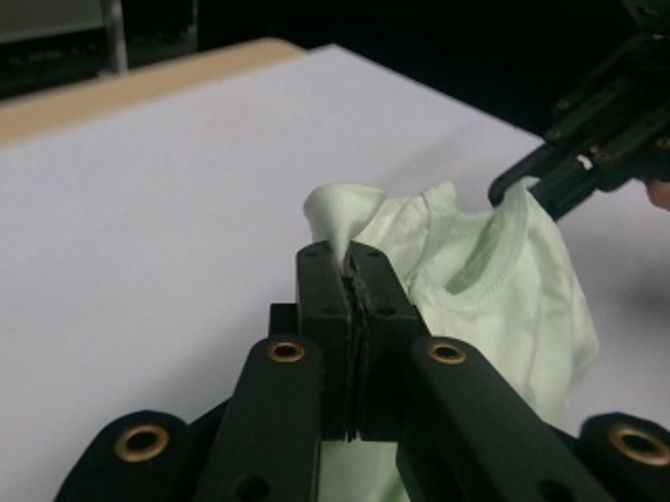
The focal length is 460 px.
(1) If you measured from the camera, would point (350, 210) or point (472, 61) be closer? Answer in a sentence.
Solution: I'd say point (350, 210).
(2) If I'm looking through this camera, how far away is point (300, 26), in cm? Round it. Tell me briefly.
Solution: Looks like 137 cm.
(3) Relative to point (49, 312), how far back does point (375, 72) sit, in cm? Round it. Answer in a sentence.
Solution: It's 32 cm deeper.
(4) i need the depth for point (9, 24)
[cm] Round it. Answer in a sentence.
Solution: It's about 136 cm away.
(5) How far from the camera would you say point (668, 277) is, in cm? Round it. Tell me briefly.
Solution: Maybe 36 cm.
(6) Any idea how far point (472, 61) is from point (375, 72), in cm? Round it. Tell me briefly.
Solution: 60 cm
